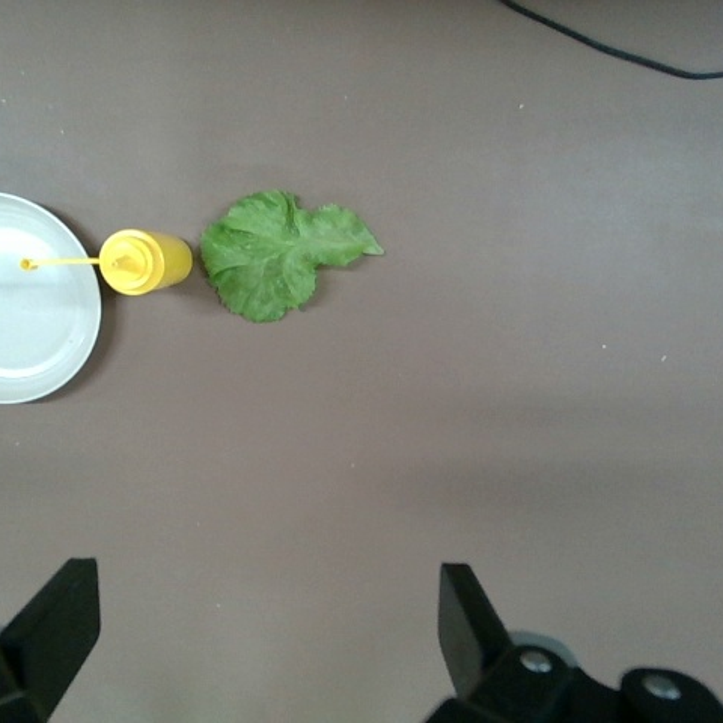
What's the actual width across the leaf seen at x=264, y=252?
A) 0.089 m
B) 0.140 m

B

